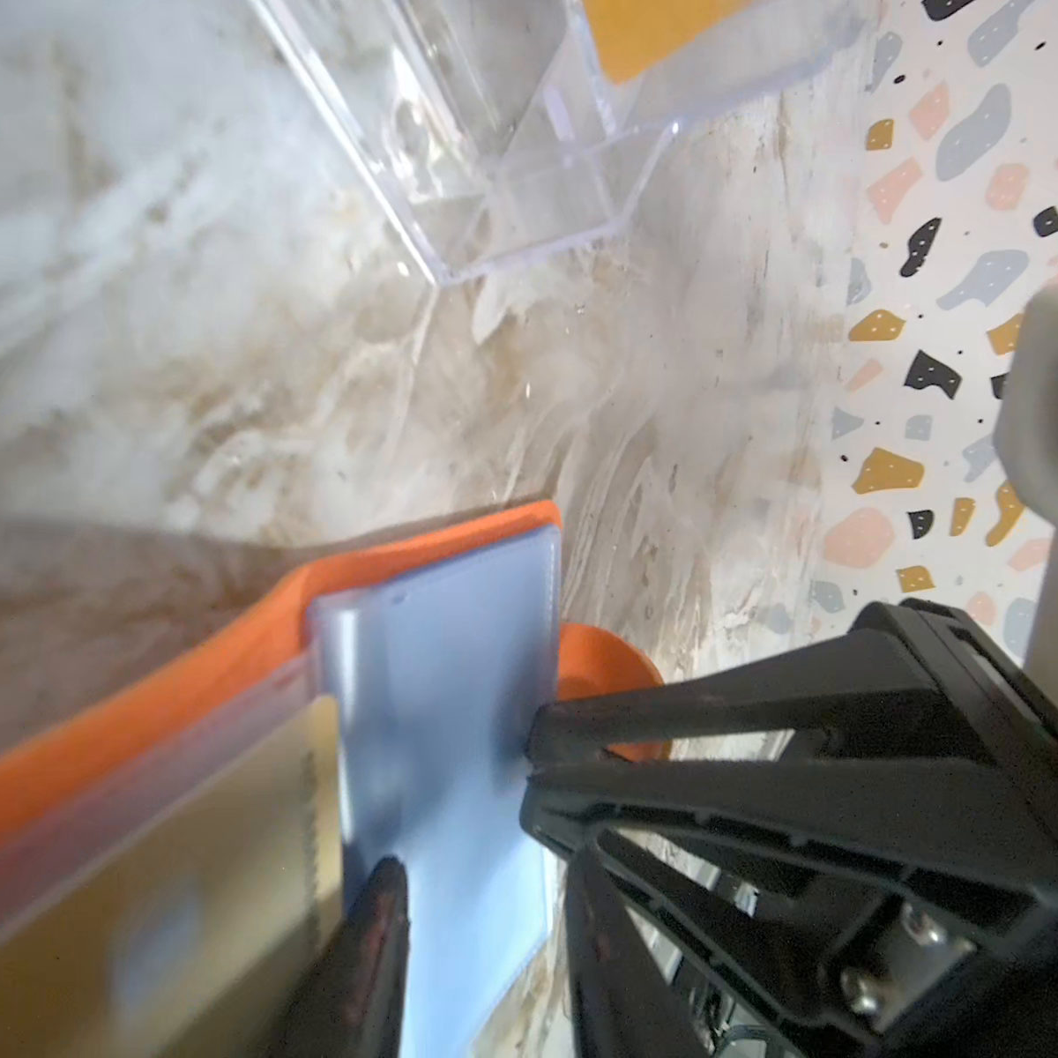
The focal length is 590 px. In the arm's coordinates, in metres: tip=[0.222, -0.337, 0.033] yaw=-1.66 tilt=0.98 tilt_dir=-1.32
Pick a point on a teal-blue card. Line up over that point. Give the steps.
Teal-blue card: at (438, 686)
Where the gripper would land: (408, 861)
Offset right in the image ≈ 0.009 m
Offset up in the image ≈ 0.027 m
Image right, in the arm's axes = (cos(yaw), sin(yaw)) = (cos(-1.66), sin(-1.66)) = (-0.089, -0.996)
Image up, in the arm's axes = (-sin(yaw), cos(yaw)) = (0.996, -0.089)
Move = offset right × image right + offset up × image up = 0.009 × (-0.089, -0.996) + 0.027 × (0.996, -0.089) = (0.026, -0.011) m
Target = tip + move = (0.222, -0.337) + (0.026, -0.011) = (0.248, -0.348) m
Length of the move = √(0.026² + (-0.011)²) = 0.028 m
Already lined up (within 0.02 m)? 0.028 ≥ 0.02, so no
